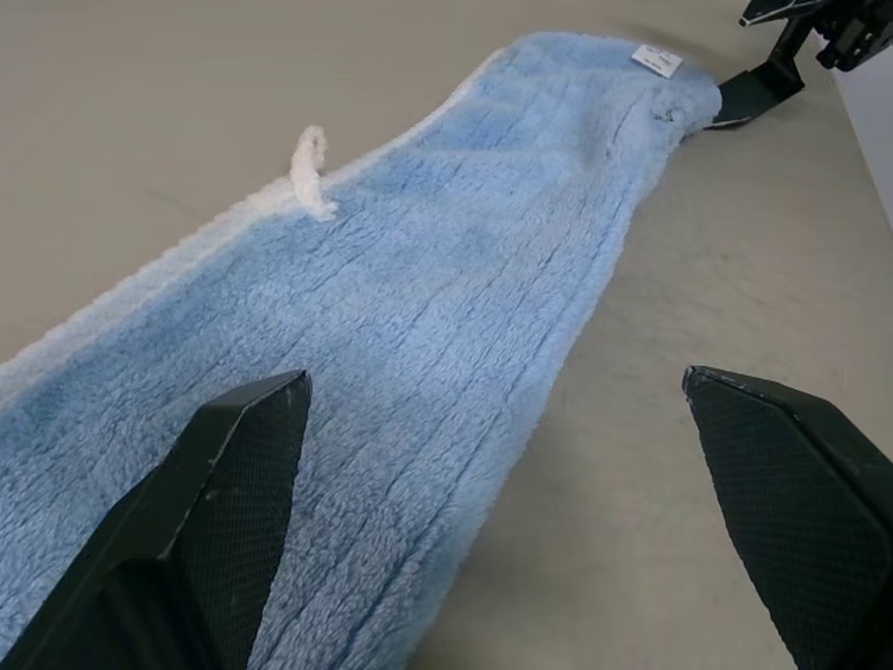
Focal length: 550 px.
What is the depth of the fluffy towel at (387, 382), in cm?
15.0
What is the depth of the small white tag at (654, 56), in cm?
30.1
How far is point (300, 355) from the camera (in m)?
0.133
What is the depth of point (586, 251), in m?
0.194
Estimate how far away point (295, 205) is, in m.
0.169
